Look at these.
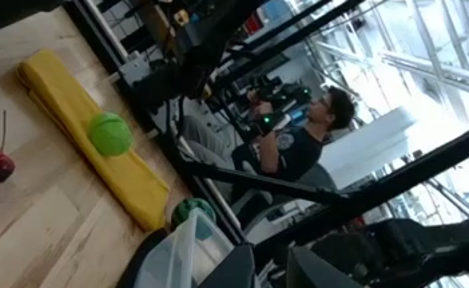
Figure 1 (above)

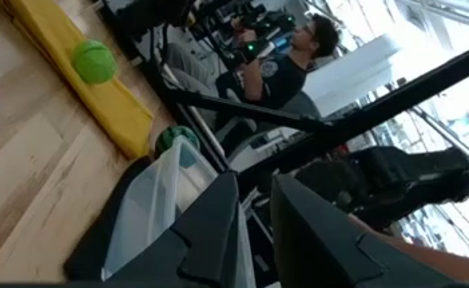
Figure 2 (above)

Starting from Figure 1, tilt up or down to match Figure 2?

down

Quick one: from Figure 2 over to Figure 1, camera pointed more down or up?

up

